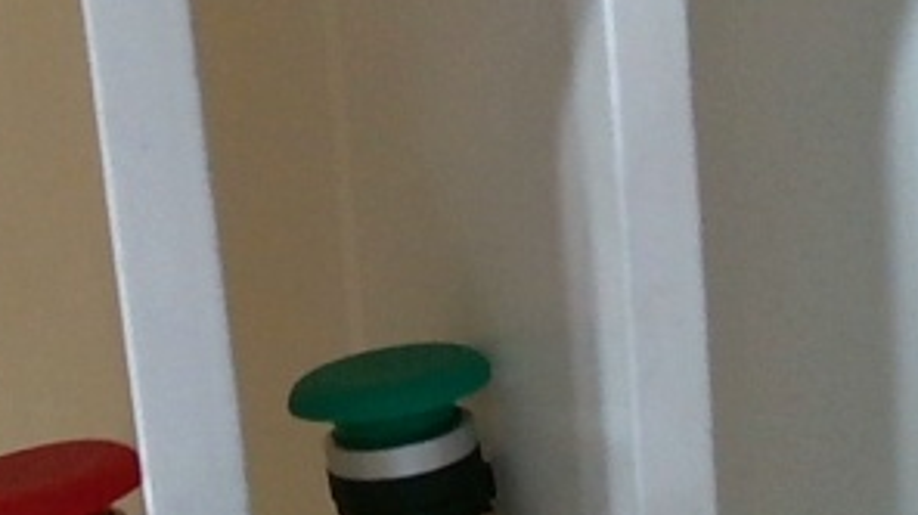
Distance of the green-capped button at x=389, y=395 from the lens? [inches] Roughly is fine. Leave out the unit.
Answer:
9
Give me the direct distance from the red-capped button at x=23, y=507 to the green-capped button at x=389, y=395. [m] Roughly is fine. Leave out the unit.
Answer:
0.07
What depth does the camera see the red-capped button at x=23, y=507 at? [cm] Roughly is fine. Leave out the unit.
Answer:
20
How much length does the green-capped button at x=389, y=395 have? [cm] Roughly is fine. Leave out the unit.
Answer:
4
